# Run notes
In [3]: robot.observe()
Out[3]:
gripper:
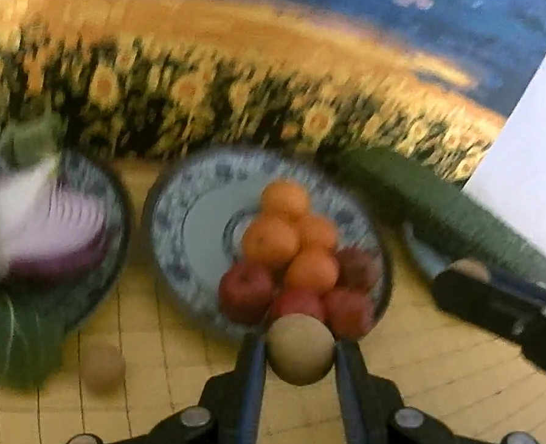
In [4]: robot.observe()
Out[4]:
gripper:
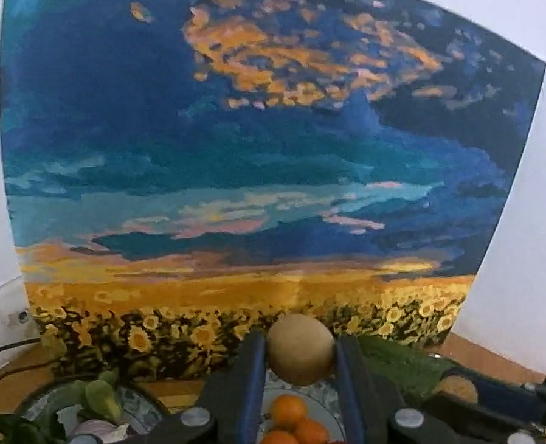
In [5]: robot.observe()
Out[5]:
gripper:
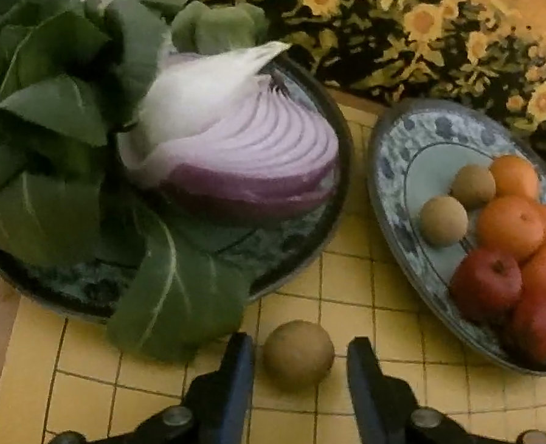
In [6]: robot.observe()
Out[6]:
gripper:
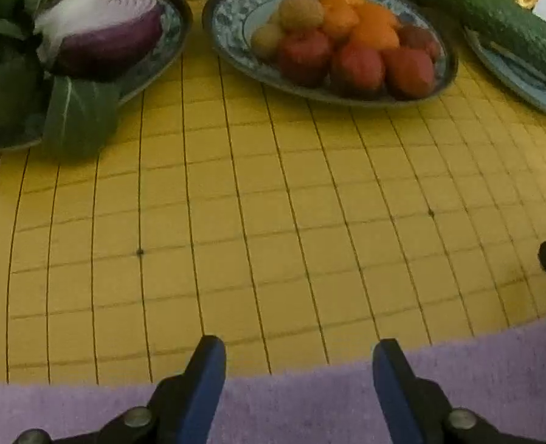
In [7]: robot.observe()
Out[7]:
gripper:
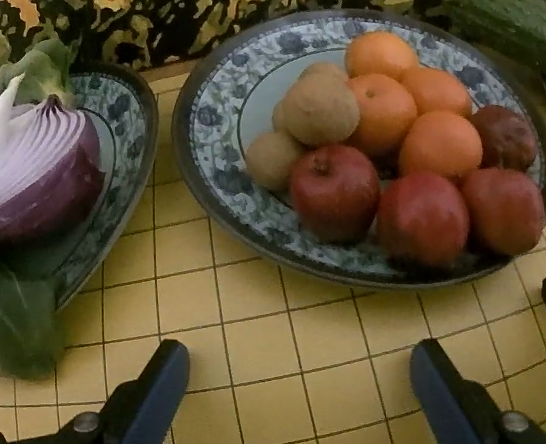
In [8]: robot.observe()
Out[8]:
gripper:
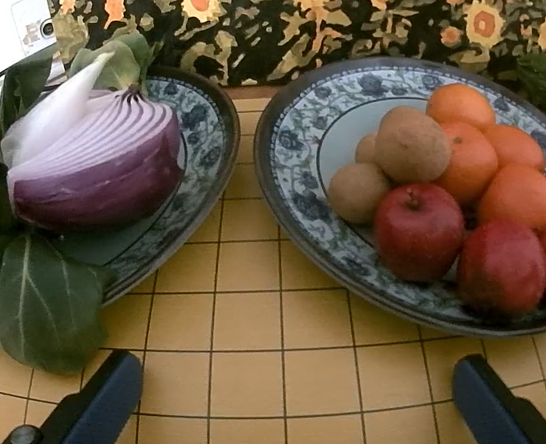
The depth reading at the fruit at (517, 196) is 11 centimeters.
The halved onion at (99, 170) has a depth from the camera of 10 centimeters.
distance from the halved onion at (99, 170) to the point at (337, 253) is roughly 8 centimeters
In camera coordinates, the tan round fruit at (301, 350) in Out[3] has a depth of 11 centimeters.
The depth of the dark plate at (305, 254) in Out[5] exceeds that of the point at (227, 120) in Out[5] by 2 centimeters.
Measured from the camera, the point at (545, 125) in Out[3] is 34 centimeters away.
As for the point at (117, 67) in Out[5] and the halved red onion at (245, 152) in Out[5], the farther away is the halved red onion at (245, 152) in Out[5].
